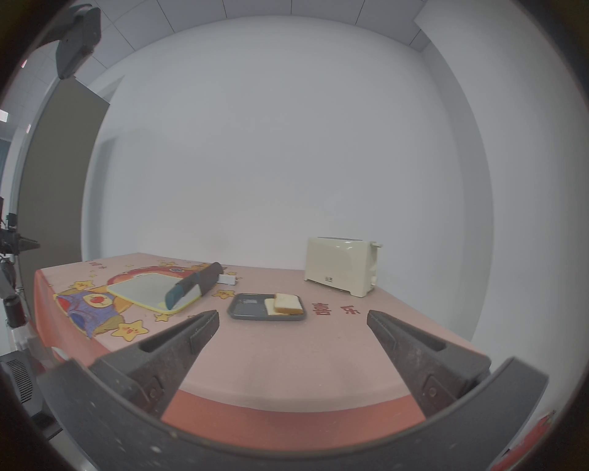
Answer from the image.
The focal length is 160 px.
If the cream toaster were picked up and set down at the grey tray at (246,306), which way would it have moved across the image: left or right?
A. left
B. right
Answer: A.
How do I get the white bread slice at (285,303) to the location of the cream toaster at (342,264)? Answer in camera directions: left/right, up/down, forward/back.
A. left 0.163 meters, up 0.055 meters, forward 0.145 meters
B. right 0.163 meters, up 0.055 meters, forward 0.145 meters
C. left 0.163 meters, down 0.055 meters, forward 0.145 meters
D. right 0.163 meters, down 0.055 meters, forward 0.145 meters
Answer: B.
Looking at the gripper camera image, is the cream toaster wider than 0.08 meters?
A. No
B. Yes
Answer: B.
